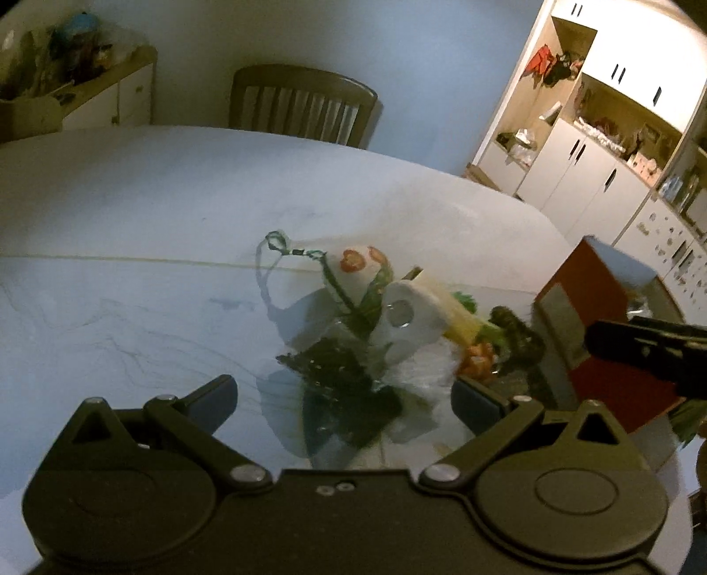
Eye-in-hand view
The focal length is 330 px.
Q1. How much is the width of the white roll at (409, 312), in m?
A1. Roughly 0.055 metres.

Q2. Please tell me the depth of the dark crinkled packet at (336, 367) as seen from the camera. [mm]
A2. Depth: 202 millimetres.

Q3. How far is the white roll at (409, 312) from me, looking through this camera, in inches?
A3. Approximately 8.3 inches.

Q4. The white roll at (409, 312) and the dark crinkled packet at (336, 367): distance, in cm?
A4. I'd say 5.8 centimetres.

